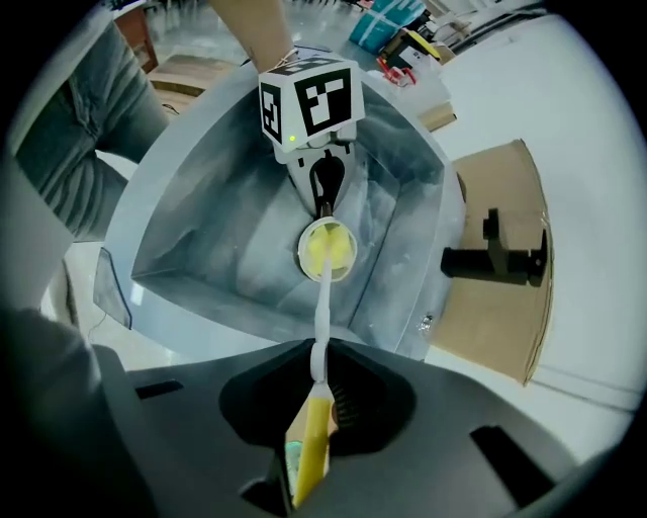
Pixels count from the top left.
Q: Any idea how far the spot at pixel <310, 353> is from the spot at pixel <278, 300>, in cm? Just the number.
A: 17.8
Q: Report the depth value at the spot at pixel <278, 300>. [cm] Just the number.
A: 25.9
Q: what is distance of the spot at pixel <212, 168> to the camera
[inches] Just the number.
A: 5.8
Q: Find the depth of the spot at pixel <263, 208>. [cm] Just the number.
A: 23.6
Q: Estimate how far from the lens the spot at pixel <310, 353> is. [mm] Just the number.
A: 95
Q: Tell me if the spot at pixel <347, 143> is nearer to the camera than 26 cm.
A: yes
